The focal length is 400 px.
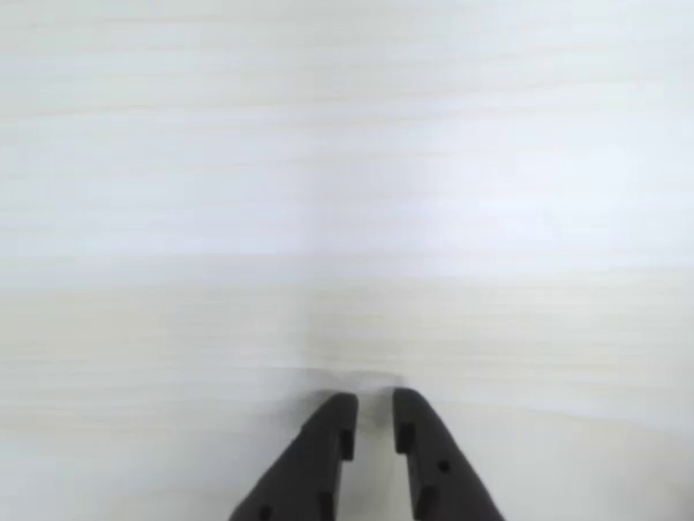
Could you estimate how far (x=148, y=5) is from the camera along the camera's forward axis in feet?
0.41

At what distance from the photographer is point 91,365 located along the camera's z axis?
124 mm

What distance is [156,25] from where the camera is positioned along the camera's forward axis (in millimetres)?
126

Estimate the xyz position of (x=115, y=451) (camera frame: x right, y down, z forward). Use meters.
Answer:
(-0.076, 0.063, 0.124)

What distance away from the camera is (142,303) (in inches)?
4.89

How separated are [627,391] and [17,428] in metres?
0.20

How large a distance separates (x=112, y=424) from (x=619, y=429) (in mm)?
160

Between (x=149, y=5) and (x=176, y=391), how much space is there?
123 millimetres

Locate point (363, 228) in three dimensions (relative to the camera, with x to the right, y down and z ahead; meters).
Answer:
(0.005, -0.010, 0.126)

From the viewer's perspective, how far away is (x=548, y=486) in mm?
125

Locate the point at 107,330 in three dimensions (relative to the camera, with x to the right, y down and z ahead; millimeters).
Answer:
(-78, 23, 124)

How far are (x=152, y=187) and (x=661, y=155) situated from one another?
6.06 inches

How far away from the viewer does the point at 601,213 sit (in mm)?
125

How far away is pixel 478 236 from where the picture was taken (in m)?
0.12

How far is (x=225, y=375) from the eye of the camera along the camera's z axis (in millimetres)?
124

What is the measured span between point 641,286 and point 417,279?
2.56 inches

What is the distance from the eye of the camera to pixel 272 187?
12.5 centimetres

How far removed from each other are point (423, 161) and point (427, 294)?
0.04 m
